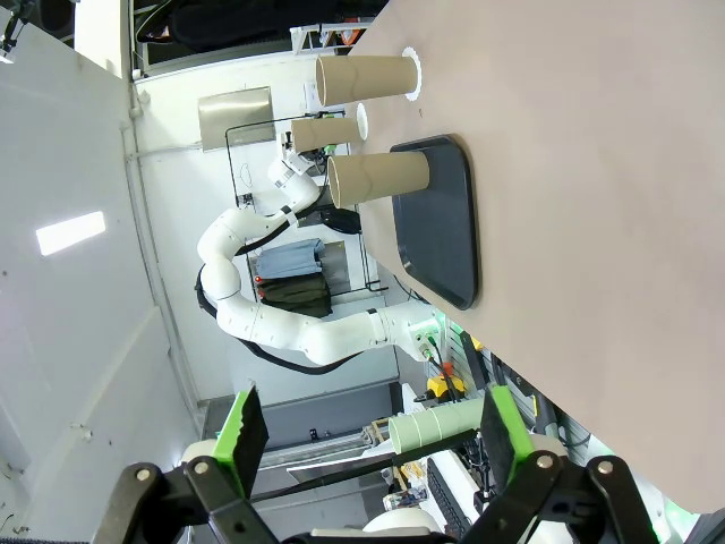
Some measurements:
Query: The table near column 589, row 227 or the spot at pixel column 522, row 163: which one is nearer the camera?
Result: The table near column 589, row 227.
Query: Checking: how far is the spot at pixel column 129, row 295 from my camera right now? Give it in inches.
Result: About 130.2 inches.
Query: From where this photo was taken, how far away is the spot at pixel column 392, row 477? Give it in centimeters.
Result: About 304.8 centimeters.
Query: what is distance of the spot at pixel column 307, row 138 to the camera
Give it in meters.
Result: About 0.973 meters.
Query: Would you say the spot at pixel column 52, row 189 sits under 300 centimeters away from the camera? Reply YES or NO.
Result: YES.
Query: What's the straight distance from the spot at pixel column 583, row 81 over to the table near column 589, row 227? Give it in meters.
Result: About 0.130 meters.
